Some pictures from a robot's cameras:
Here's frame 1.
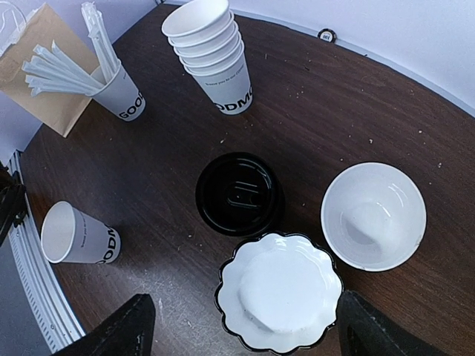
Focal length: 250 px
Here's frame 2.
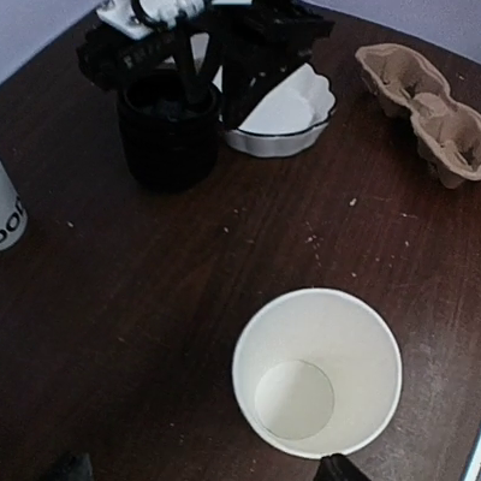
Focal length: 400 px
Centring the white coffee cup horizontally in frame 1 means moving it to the right.
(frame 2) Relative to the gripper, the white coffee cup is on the right.
